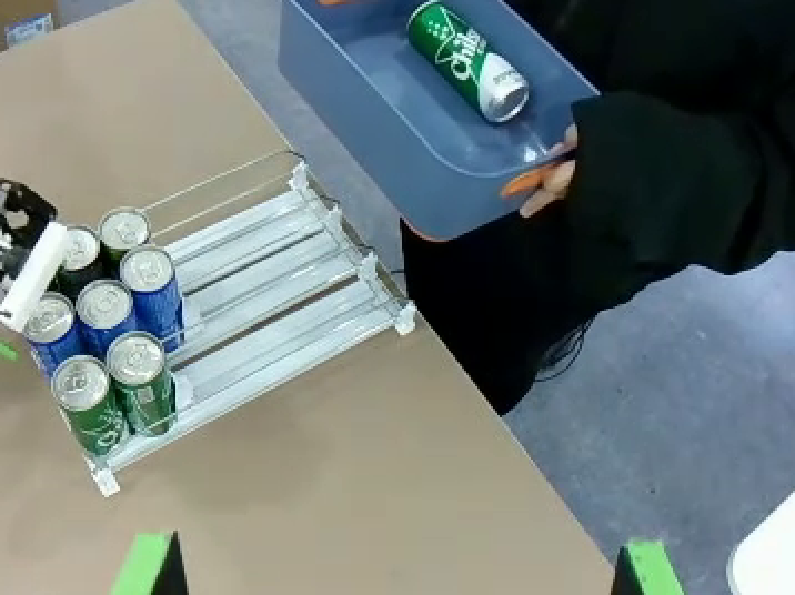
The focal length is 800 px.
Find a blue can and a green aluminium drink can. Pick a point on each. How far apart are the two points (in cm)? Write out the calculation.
Blue can: at (147, 269), depth ~ 71.8 cm
Green aluminium drink can: at (482, 76), depth ~ 70.4 cm
Gap across the image ~ 35.6 cm
Depth gap = 71.8 - 70.4 = 1.4 cm
Total distance = sqrt(gap across the image**2 + depth gap**2) = sqrt(35.6**2 + 1.4**2) = 35.6 cm
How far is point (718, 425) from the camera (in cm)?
191.0
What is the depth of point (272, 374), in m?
0.832
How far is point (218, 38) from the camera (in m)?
2.254
